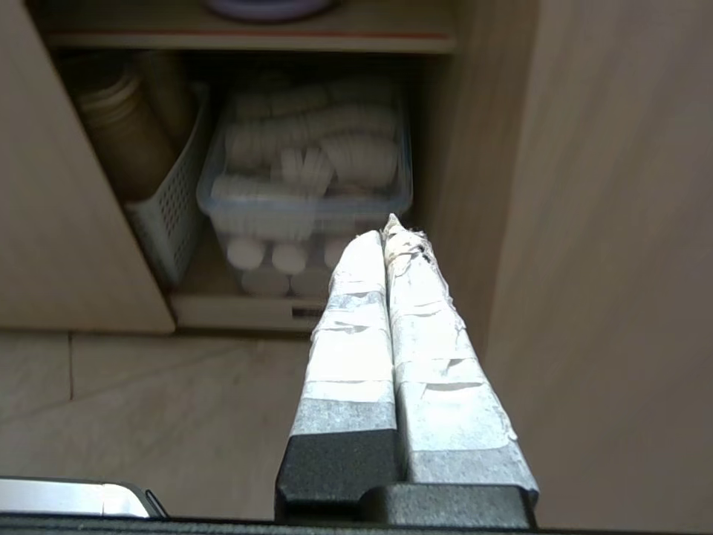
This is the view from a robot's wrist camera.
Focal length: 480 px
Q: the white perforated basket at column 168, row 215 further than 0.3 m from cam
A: Yes.
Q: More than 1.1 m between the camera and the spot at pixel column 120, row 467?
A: No.
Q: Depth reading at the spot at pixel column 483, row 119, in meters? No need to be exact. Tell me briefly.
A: Maybe 0.41 m.
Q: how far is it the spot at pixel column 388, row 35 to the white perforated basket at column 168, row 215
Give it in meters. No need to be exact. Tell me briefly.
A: It's about 0.42 m.
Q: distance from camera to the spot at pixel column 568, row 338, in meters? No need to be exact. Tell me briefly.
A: Roughly 0.29 m.
